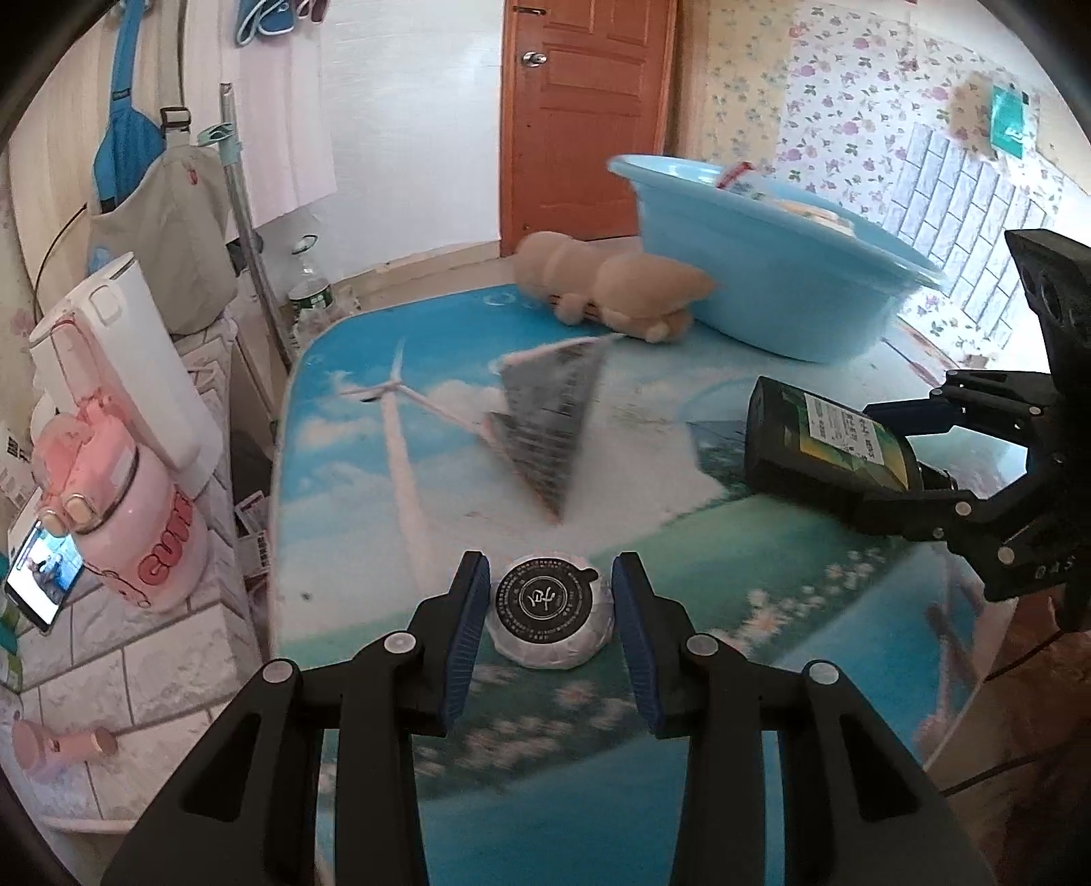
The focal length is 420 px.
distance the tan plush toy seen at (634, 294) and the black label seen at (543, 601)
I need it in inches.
6.1 inches
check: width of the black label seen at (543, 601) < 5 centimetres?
yes
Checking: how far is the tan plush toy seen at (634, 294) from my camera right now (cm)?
19.6 centimetres
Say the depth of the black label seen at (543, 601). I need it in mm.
111 millimetres
